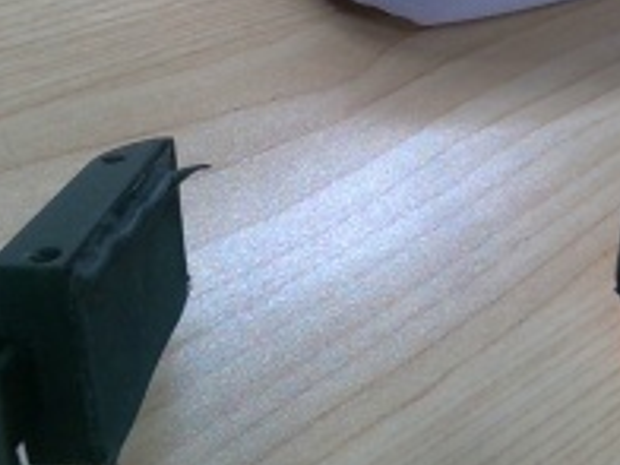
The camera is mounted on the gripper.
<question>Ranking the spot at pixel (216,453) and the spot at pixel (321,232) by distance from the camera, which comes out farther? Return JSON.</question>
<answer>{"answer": "spot at pixel (321,232)"}</answer>
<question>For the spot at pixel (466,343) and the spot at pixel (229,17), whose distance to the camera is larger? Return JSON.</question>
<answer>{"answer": "spot at pixel (229,17)"}</answer>
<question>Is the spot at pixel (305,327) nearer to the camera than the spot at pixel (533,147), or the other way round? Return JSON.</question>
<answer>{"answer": "spot at pixel (305,327)"}</answer>
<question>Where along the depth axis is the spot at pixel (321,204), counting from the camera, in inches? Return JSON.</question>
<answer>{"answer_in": 5.6}</answer>
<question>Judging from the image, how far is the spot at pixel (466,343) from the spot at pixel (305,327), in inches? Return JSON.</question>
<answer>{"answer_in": 1.3}</answer>
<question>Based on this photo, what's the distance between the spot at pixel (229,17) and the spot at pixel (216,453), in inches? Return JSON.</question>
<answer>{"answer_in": 3.8}</answer>
